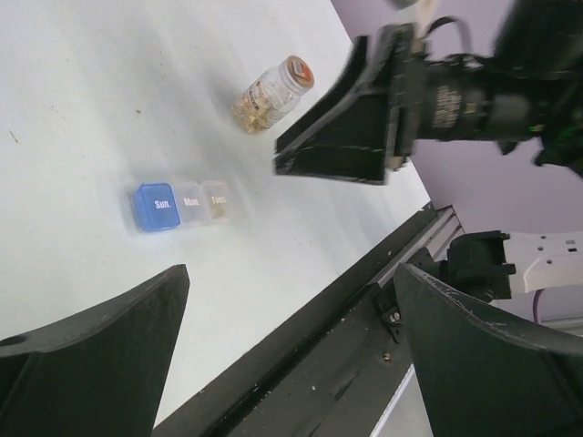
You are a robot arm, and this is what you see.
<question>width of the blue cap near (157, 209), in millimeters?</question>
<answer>32 millimeters</answer>
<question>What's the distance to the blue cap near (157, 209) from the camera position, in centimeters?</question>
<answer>29.0 centimeters</answer>
